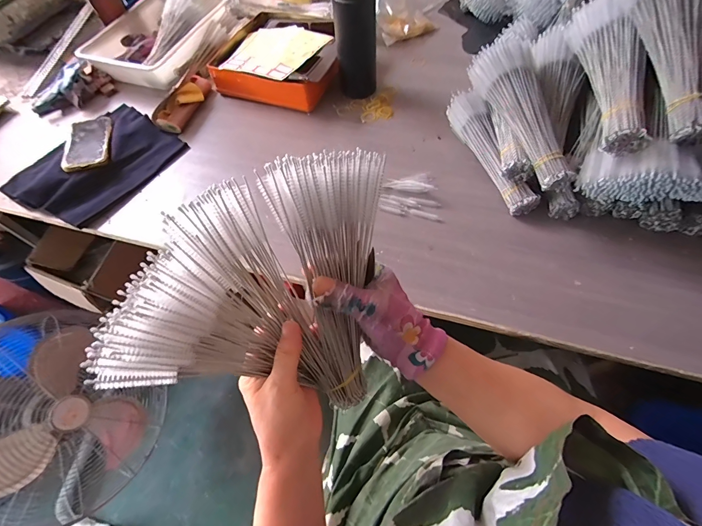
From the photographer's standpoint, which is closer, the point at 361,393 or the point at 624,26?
the point at 361,393

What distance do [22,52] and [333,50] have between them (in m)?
0.86

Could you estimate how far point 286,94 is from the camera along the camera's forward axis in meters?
0.71

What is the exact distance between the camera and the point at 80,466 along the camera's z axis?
917 millimetres

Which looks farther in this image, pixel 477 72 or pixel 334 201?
pixel 477 72

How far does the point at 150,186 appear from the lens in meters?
0.67

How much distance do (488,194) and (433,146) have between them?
0.15m

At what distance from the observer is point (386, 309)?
0.31 meters

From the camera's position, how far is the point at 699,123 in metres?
0.40

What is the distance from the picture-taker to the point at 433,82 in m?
0.77

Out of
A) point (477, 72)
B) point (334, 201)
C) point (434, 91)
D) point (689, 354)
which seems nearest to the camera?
point (334, 201)

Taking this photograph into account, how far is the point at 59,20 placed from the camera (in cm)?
95.5

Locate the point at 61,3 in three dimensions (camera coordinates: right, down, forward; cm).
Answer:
(-78.2, -70.1, 94.4)

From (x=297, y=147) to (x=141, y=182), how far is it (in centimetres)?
31.0

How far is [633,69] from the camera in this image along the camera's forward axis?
0.46 m

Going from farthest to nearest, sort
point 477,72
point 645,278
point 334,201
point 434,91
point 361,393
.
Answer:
point 434,91
point 477,72
point 645,278
point 361,393
point 334,201

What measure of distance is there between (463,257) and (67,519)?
44.24 inches

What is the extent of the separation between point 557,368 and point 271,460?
48.1cm

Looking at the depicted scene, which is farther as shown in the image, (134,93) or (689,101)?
(134,93)

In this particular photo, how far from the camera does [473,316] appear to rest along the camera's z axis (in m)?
0.51

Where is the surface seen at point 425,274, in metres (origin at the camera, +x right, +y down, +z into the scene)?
(0.118, 0.019, 0.554)

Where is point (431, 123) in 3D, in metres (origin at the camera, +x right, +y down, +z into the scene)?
(0.162, -0.281, 0.704)

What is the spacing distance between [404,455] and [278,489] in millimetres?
227
